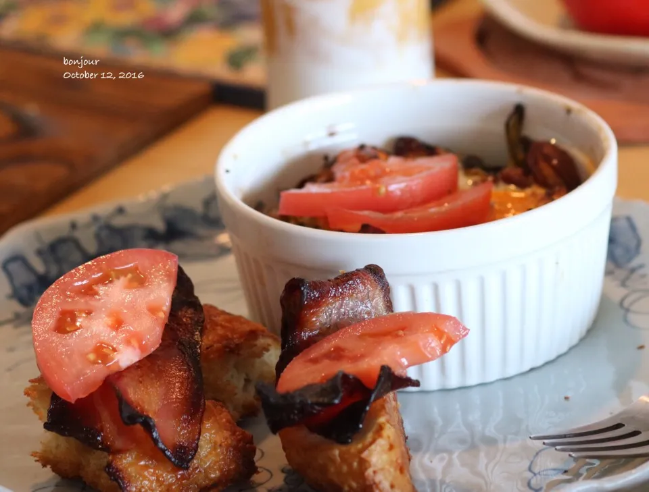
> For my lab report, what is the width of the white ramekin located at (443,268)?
about 0.099 m
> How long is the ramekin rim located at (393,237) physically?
about 0.100 m
